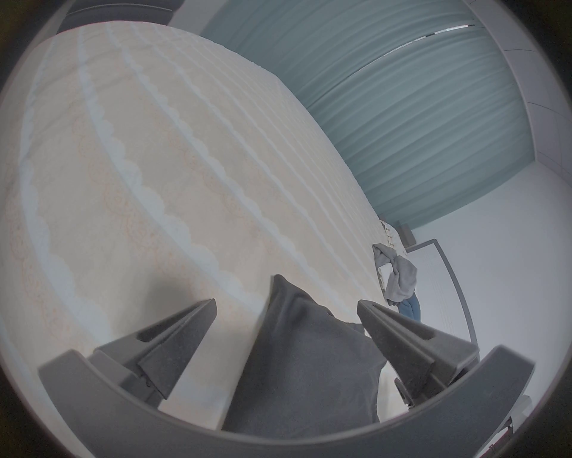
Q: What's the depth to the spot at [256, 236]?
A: The depth is 151 millimetres.
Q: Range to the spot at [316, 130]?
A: The camera is 741 millimetres from the spot at [316, 130].
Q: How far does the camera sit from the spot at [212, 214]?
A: The spot at [212, 214] sits about 123 millimetres away.
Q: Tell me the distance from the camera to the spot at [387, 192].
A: Depth: 1370 millimetres.
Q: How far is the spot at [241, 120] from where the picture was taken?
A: Close to 215 millimetres.
